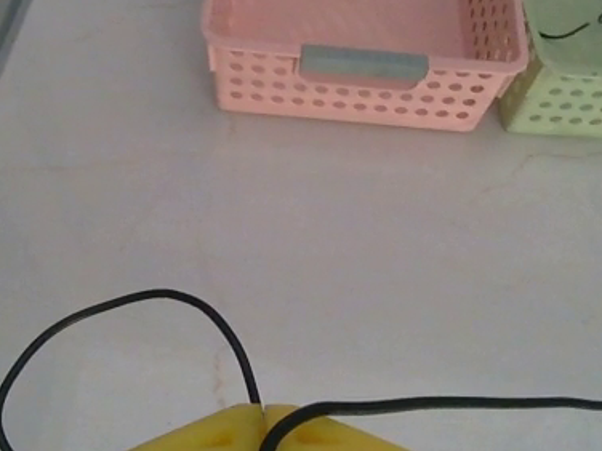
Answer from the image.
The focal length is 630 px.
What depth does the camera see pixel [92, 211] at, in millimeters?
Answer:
~414 millimeters
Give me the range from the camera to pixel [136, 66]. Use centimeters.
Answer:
~47.7 centimeters
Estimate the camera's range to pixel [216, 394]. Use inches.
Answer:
~14.4 inches
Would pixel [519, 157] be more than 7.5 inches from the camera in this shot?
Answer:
yes
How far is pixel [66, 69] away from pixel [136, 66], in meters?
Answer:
~0.054 meters
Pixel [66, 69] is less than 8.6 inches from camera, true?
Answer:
no
